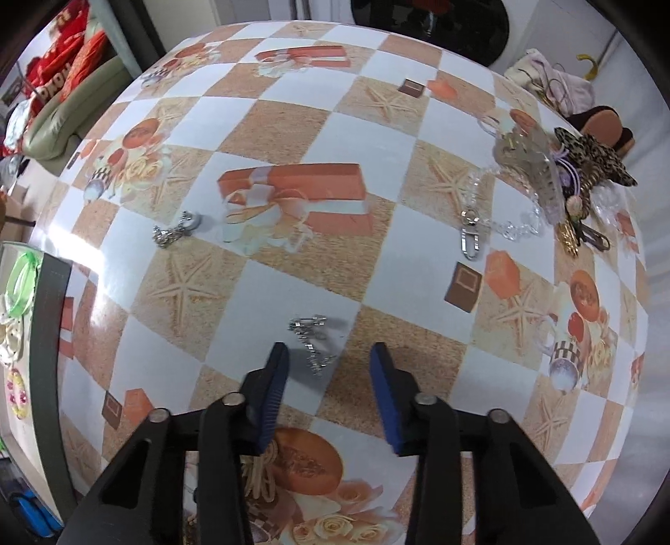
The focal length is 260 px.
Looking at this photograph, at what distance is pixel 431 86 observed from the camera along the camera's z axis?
17.0 centimetres

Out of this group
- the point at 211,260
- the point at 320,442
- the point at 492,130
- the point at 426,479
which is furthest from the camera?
the point at 492,130

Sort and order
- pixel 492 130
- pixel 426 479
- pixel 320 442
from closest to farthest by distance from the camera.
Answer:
pixel 426 479
pixel 320 442
pixel 492 130

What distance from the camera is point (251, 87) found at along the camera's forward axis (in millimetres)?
172

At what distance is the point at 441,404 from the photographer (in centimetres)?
7.2

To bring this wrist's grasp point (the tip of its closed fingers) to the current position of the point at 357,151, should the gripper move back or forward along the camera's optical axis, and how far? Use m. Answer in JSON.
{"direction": "forward", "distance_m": 0.025}

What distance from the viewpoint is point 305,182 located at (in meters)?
0.15

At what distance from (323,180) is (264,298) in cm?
7.9

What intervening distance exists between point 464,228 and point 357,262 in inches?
2.86

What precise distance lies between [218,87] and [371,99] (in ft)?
0.48

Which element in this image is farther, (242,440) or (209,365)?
(209,365)

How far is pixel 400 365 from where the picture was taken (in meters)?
0.13

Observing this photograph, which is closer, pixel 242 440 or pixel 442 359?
pixel 242 440

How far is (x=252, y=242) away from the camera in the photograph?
0.14 m

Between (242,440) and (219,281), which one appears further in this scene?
(219,281)

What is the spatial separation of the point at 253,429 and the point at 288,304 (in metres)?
0.07

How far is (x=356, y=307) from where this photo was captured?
0.435 ft

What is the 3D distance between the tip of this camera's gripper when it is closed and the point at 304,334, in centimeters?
1.8

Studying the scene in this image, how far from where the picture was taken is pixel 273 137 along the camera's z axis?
0.16 meters

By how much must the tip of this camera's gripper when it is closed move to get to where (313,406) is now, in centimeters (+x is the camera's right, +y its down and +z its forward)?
(-0.9, 2.5, -0.7)

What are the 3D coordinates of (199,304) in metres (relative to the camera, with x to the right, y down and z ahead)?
(-0.073, 0.010, 0.133)

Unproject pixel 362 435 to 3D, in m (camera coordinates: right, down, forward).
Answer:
(0.018, 0.078, 0.118)

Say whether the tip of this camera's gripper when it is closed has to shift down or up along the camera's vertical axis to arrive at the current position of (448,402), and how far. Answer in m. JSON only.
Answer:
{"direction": "down", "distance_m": 0.027}

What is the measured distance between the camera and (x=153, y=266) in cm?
13.9

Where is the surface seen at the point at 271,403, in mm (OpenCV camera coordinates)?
(-20, 41, 83)

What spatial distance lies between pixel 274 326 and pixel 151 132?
218mm

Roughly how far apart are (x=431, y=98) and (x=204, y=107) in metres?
0.20
